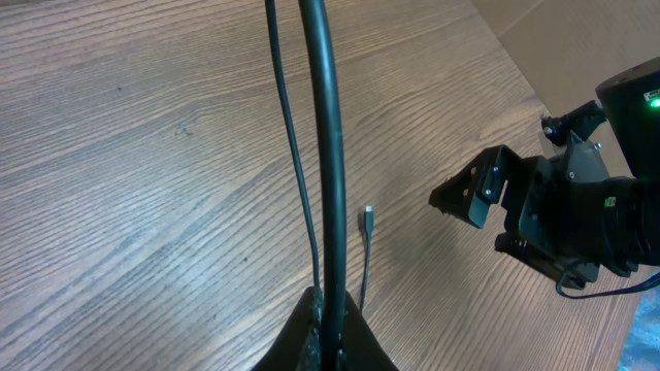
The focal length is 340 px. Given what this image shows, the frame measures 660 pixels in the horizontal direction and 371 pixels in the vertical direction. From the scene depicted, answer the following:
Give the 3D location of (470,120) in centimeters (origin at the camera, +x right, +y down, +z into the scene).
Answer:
(24.1, -11.4, 57.7)

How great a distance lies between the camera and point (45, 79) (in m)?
0.31

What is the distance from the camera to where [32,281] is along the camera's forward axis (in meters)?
0.26

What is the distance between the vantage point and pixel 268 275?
1.125 feet

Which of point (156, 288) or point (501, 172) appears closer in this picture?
point (501, 172)

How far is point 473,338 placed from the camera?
0.43 m

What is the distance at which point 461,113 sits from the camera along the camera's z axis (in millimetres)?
571

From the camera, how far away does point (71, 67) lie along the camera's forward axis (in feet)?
1.07

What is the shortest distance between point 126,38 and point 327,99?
0.40 m

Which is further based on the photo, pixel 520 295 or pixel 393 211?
pixel 520 295

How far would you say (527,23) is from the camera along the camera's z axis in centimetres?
66.5

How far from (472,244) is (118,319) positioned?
434 mm

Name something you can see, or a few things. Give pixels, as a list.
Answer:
- cable (322, 134)

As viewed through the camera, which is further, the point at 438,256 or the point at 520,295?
the point at 520,295

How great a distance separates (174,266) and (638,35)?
778 millimetres

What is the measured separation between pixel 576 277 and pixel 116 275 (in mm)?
383

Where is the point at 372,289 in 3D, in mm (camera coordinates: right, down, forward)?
(48, 120, 389)

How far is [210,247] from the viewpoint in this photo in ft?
1.08
